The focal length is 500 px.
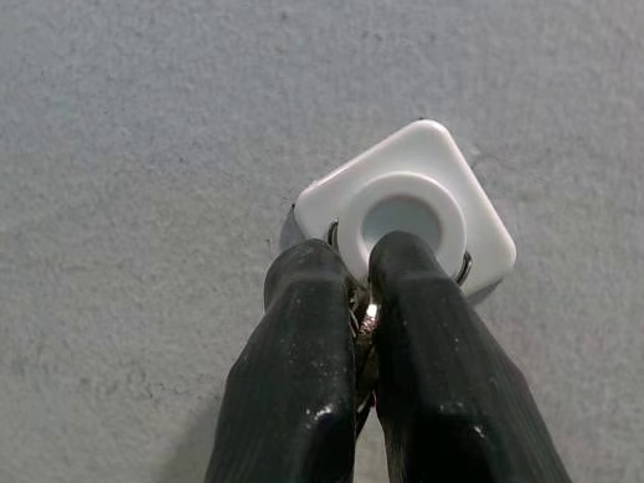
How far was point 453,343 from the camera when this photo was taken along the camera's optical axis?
0.065m

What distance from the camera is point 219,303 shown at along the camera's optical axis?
13.3 centimetres

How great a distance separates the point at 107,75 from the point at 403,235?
0.087 meters

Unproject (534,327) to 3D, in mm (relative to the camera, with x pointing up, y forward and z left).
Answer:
(-19, 116, -48)

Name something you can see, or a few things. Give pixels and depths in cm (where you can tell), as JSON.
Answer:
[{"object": "hook", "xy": [410, 212], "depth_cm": 11.2}, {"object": "key ring", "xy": [367, 309]}]

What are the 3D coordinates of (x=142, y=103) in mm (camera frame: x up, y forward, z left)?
(36, 128, 47)

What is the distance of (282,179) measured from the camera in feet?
0.402

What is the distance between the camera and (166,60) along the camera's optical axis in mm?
125

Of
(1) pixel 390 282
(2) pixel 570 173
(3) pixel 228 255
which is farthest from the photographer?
(3) pixel 228 255

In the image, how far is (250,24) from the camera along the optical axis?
0.119 m

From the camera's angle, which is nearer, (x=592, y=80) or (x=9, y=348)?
(x=592, y=80)

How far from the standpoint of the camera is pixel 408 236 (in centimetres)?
10.6

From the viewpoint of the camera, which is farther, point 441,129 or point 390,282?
point 441,129

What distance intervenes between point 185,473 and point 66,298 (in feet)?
0.198

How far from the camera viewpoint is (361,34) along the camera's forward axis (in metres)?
0.113

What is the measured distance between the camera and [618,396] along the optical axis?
0.115m

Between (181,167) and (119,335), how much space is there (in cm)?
5.1

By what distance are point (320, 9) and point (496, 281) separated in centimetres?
7.3
